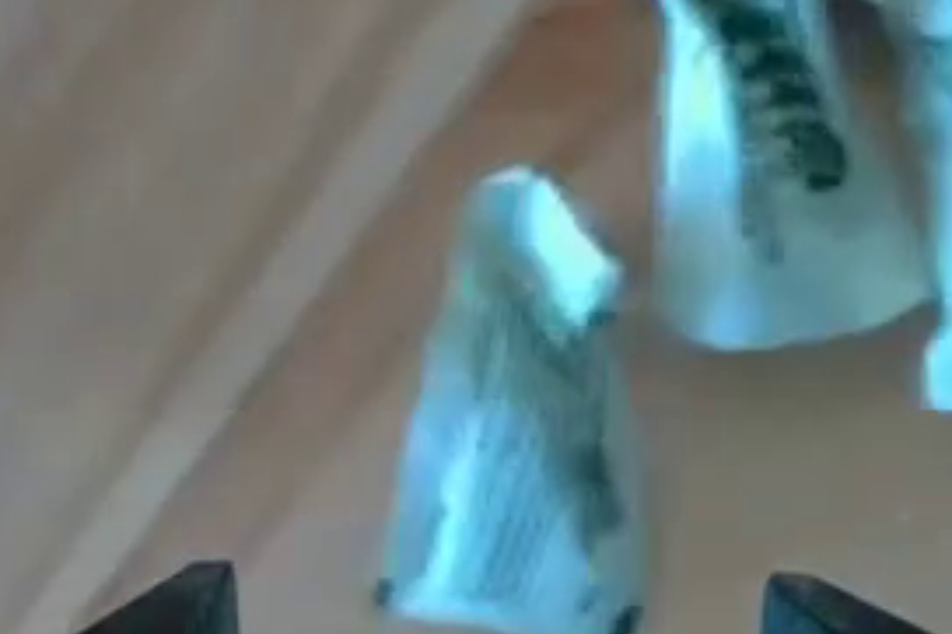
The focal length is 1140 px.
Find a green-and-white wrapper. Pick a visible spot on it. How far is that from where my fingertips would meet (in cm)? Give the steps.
Where the fingertips would meet: at (520, 633), depth ≈ 11.0 cm
Green-and-white wrapper: at (519, 523), depth ≈ 12.8 cm
Forward = object depth − fingertip depth = 12.8 − 11.0 = 1.8 cm
Right of the fingertips ≈ 0.2 cm
Down from the fingertips ≈ -0.9 cm
Straight-line distance = √(forward² + right² + down²) = √(1.8² + 0.2² + (-0.9)²) = 2.0 cm
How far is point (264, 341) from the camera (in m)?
0.126
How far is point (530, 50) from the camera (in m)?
0.116
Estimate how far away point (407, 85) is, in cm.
11.7
